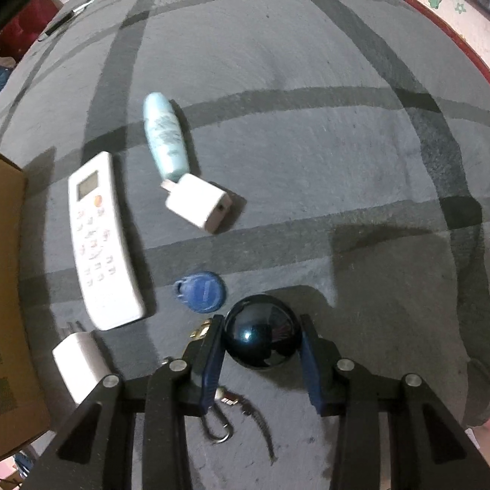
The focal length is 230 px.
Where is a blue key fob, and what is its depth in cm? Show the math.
Location: (202, 291)
Edge pixels: (194, 273), (209, 313)
Size in the image = √((209 − 194)² + (313 − 273)²) = 43 px
True size ≈ 2.7 cm
Distance from the camera = focal length × true size / size in the image = 230 × 2.7 / 43 = 14.4 cm
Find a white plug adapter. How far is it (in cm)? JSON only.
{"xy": [80, 363], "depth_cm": 12.2}
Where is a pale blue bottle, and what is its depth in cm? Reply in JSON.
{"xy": [165, 137], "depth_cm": 13.5}
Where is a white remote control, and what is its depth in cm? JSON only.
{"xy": [101, 241], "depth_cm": 13.2}
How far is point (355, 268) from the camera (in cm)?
14.5
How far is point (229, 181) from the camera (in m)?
0.148
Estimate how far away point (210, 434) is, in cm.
13.2
